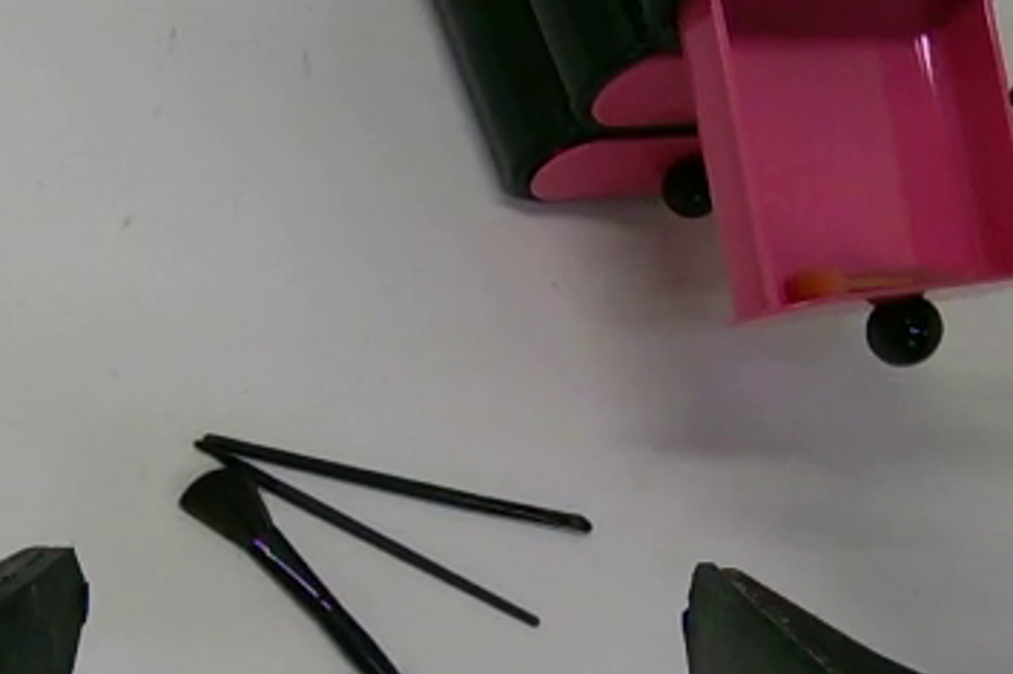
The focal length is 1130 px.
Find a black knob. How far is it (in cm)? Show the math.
Location: (902, 325)
Endpoints: (868, 331), (942, 331)
Size in the image = 942 - 868 = 74 px
True size ~ 2.9 cm
Distance = focal length * true size / size in the image = 1130 * 2.9 / 74 = 44.3 cm
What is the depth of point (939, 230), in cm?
51.1
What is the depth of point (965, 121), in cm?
51.2
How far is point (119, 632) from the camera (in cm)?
40.9
